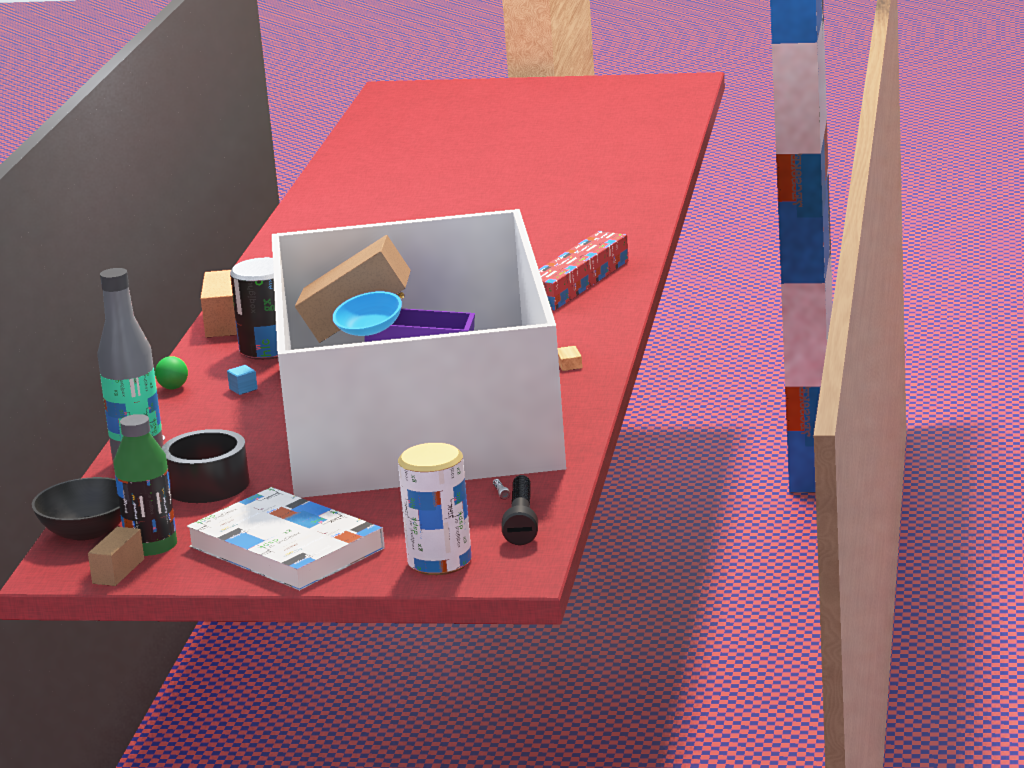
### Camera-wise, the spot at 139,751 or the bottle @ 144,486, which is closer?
The bottle @ 144,486, by the look of it.

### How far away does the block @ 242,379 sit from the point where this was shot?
I'd estimate 330 centimeters.

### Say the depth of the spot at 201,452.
Its depth is about 309 centimeters.

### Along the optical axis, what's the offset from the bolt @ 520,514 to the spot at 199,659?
It's 120 centimeters farther away.

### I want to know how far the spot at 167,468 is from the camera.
I'd say 290 centimeters.

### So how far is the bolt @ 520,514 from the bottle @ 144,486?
Roughly 39 centimeters.

